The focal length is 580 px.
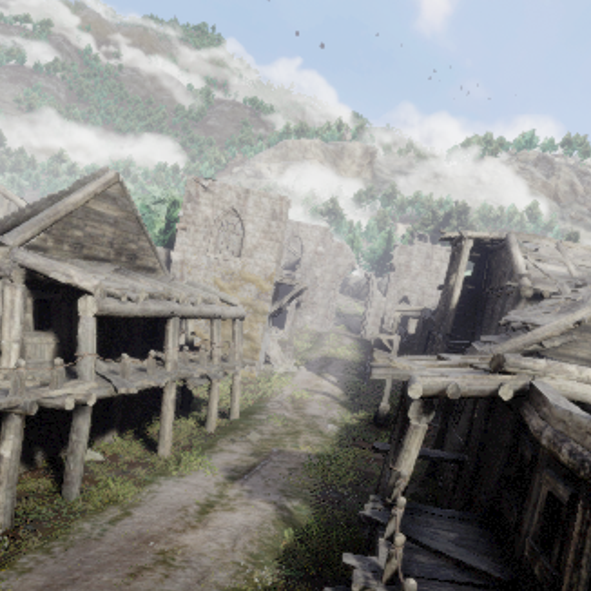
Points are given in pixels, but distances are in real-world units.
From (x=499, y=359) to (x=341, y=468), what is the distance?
11.3 m

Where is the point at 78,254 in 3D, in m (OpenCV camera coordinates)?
(-6.40, -1.15, 19.71)

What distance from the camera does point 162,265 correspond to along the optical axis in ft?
80.1

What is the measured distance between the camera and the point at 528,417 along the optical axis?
1029 cm

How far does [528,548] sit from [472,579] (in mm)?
1063

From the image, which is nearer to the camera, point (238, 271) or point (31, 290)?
point (31, 290)

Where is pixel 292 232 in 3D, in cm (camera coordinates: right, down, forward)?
(24, -616, 6084)

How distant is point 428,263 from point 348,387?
2553cm

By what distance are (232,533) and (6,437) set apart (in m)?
5.27

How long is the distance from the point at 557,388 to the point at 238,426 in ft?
54.1

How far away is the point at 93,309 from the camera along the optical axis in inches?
640

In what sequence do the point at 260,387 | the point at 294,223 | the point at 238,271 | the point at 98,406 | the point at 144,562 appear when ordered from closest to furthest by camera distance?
the point at 144,562
the point at 98,406
the point at 260,387
the point at 238,271
the point at 294,223

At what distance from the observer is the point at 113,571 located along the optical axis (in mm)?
11812

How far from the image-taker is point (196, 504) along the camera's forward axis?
15.7 m

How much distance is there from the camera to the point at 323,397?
111 ft

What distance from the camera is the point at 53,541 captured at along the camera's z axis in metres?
13.1

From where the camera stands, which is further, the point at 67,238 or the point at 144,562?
the point at 67,238

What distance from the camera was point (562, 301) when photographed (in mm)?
18436

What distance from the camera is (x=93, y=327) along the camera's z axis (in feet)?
53.0

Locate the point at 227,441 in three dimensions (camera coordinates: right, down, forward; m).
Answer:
(-2.38, 5.63, 22.68)

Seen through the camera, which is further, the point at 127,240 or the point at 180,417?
the point at 180,417

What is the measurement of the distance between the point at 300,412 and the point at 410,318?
106ft

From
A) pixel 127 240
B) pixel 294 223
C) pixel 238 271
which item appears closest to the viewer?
pixel 127 240
